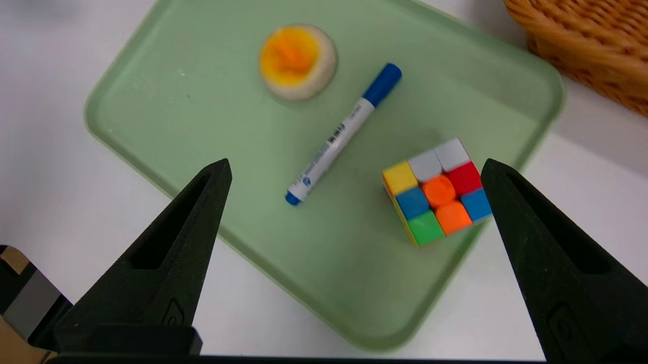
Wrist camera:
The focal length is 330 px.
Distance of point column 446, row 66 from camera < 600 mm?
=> yes
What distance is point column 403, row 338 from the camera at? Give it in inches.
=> 9.9 in
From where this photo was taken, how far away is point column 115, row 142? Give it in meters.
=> 0.330 m
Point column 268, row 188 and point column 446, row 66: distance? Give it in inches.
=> 7.4 in
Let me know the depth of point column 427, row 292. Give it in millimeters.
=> 255 mm
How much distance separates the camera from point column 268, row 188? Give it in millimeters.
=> 292 mm
